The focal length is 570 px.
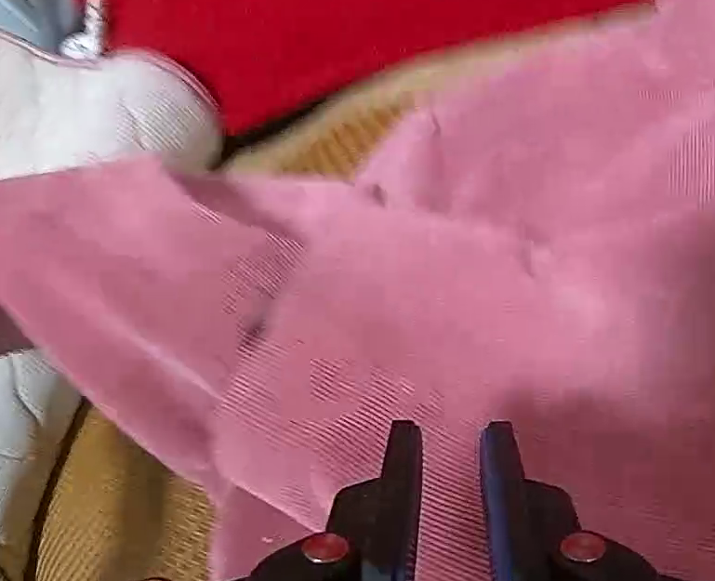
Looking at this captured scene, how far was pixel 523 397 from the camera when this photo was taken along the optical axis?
0.470ft

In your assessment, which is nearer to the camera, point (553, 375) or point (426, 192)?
point (553, 375)

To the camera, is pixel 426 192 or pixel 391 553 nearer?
pixel 391 553

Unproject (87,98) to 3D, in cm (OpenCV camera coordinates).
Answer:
(-26.6, -18.1, 49.0)

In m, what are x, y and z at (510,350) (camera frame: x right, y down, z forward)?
(0.042, 0.017, 0.153)

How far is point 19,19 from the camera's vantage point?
3.187ft

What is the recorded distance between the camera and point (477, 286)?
0.562ft

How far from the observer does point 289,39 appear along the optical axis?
0.44 metres

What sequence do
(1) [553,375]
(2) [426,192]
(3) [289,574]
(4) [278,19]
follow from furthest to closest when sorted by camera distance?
(4) [278,19]
(2) [426,192]
(1) [553,375]
(3) [289,574]

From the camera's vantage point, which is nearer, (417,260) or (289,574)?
(289,574)

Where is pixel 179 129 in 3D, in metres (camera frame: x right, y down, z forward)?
(-0.159, -0.138, 0.473)

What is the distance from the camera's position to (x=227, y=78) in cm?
50.7

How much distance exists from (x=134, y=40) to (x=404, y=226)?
1.782 feet

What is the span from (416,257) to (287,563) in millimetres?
126

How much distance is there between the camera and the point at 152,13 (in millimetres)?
540

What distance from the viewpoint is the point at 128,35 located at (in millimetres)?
587

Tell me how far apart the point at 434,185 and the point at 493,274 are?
0.167ft

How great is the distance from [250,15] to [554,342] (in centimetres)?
42.3

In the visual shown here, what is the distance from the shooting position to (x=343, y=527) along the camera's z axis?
8.8 centimetres

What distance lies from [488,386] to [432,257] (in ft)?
0.17

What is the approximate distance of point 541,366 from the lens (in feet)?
0.48

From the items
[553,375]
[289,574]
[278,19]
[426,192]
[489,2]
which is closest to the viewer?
[289,574]

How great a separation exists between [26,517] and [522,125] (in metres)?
0.50
